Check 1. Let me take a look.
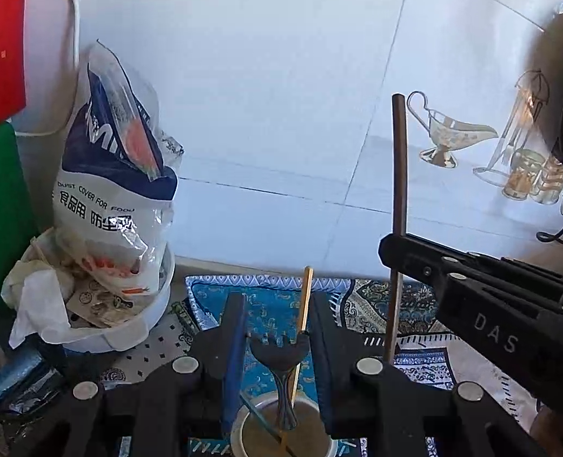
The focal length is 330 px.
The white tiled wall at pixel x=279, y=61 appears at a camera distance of 30 cm.
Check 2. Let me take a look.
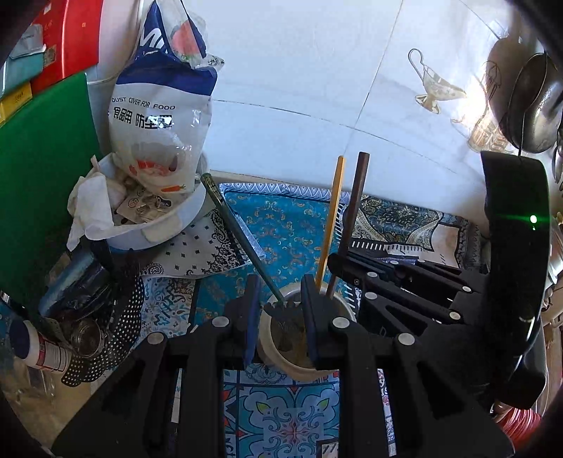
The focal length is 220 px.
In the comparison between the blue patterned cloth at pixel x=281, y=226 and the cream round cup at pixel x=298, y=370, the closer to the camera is the cream round cup.
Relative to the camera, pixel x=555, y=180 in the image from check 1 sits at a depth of 37 cm.
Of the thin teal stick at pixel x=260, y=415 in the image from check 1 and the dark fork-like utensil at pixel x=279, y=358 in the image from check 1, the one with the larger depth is the thin teal stick.
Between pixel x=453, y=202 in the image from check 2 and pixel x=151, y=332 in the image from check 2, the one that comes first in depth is pixel x=151, y=332 in the image from check 2.
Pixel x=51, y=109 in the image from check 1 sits 32 cm from the camera.
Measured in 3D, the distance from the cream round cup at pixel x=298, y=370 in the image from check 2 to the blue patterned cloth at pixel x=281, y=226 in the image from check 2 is 25 cm.
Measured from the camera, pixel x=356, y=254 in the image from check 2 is 17 cm away.
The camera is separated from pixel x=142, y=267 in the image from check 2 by 21 cm.
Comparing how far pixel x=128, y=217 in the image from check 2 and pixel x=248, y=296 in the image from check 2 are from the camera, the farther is pixel x=128, y=217 in the image from check 2.
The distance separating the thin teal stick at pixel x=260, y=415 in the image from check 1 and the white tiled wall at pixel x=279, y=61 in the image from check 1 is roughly 33 cm.
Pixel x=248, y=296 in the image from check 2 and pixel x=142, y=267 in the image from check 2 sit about 19 cm from each other.
